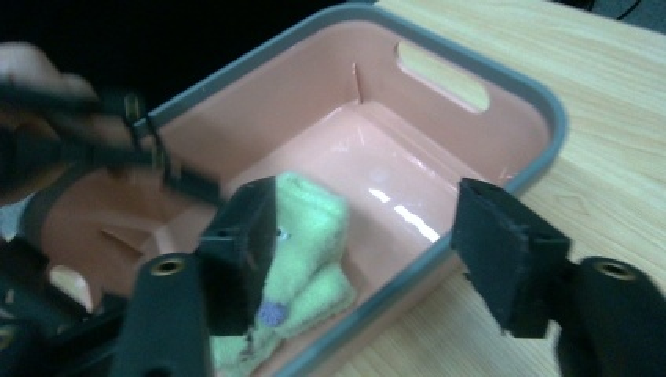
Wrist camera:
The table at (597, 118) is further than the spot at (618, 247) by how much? ~53 mm
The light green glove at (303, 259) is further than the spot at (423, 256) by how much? ~49 mm
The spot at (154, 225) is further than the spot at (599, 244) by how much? ~70 mm
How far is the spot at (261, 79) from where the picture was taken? ~257 mm
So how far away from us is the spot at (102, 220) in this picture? ~242 mm
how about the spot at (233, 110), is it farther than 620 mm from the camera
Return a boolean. false
